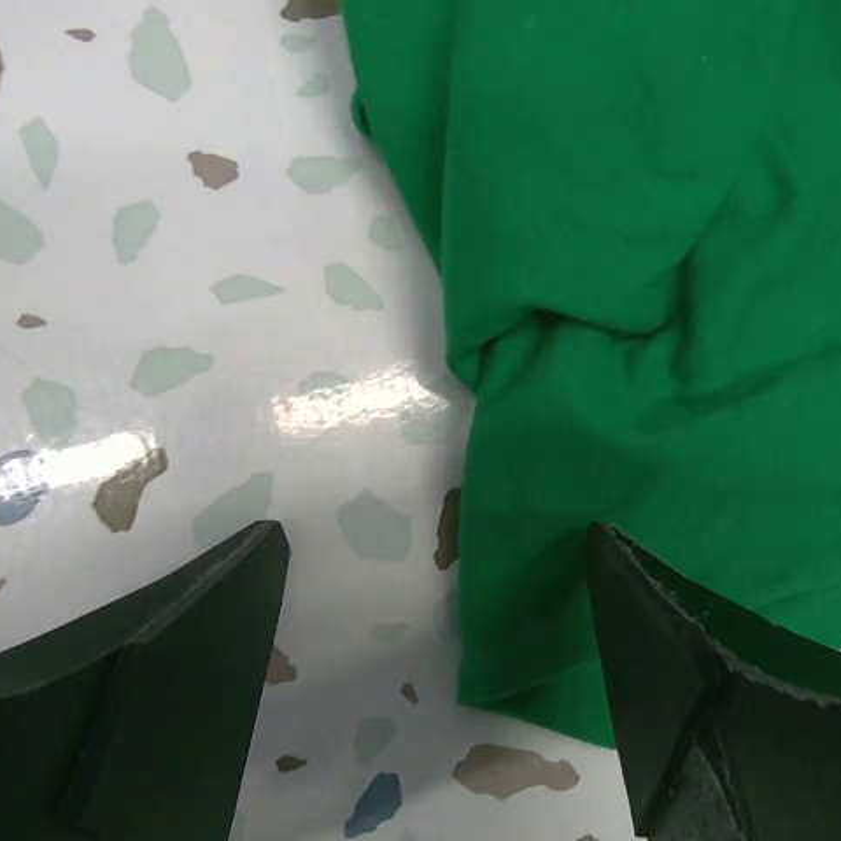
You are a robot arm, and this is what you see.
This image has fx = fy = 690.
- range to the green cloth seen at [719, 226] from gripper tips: 9.9 cm
